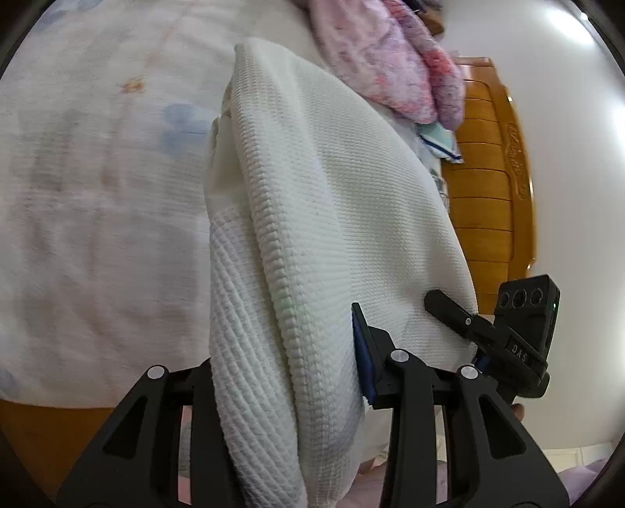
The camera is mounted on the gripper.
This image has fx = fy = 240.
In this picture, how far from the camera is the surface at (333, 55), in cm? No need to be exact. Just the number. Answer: 51
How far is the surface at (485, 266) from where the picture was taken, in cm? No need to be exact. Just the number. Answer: 103
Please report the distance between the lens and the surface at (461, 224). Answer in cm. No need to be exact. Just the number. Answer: 112
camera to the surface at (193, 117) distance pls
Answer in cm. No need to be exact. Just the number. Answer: 31
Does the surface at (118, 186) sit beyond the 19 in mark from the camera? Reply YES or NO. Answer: NO.
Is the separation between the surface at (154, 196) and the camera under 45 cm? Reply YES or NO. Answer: YES.
